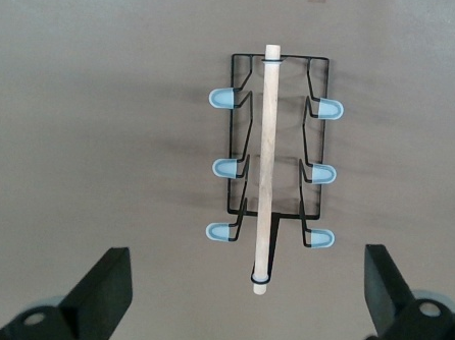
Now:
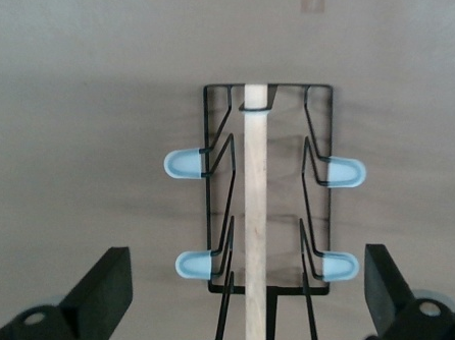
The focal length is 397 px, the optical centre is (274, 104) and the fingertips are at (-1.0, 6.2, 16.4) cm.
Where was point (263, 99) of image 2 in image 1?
[277, 54]
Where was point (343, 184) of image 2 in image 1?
[328, 117]
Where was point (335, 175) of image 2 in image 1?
[322, 110]
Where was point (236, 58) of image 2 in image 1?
[257, 35]
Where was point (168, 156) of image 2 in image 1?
[212, 91]
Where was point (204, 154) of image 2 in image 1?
[235, 93]
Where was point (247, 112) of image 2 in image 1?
[266, 62]
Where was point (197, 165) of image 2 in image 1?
[231, 99]
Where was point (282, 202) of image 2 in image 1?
[286, 147]
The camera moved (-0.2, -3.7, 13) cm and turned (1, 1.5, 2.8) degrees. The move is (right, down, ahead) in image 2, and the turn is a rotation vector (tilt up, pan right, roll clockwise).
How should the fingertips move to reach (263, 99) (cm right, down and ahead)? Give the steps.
Match in image 1: (277, 54)
Lens distortion: small
Without the rotation = (277, 54) rotated by (-1, -1.5, -2.8) degrees = (264, 61)
Parallax in y = 61 - 99 = -38 px
Pixels from centre = 61 - 104 = -43 px
Depth = (focal length * move down - pixels from centre * move ahead) / parallax = (397 * (-3.7) - (-43) * 13) / (-38) = (-1468.9 - (-559)) / (-38) = -909.9 / (-38) = 23.9 cm
Right of the camera = (x - centre x) * depth / focal length = (263 - 274) * 23.9 / 397 = -0.7 cm
Down from the camera = (y - centre y) * depth / focal length = (99 - 104) * 23.9 / 397 = -0.3 cm
Offset = (right, down, depth) - fingertips = (-0.7, -0.3, 23.9) - (-1.0, 6.2, 16.4) = (0.3, -6.5, 7.5) cm
Between the fingers? no
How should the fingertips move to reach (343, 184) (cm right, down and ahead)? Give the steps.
Match in image 1: (328, 117)
Lens distortion: small
Without the rotation = (328, 117) rotated by (-1, -1.5, -2.8) degrees = (318, 121)
Parallax in y = 121 - 184 = -63 px
Pixels from centre = 121 - 104 = 17 px
Depth = (focal length * move down - pixels from centre * move ahead) / parallax = (397 * (-3.7) - 17 * 13) / (-63) = (-1468.9 - 221) / (-63) = -1689.9 / (-63) = 26.8 cm
Right of the camera = (x - centre x) * depth / focal length = (343 - 274) * 26.8 / 397 = 4.7 cm
Down from the camera = (y - centre y) * depth / focal length = (184 - 104) * 26.8 / 397 = 5.4 cm
Offset = (right, down, depth) - fingertips = (4.7, 5.4, 26.8) - (-1.0, 6.2, 16.4) = (5.7, -0.8, 10.4) cm
Between the fingers? no
